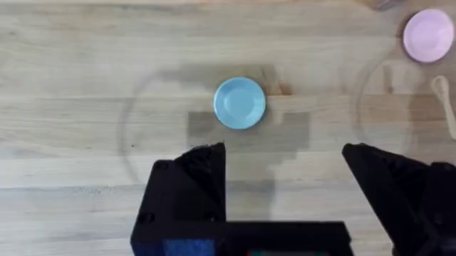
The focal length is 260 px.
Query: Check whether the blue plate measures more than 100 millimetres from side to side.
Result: Nope.
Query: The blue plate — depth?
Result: 402 millimetres.
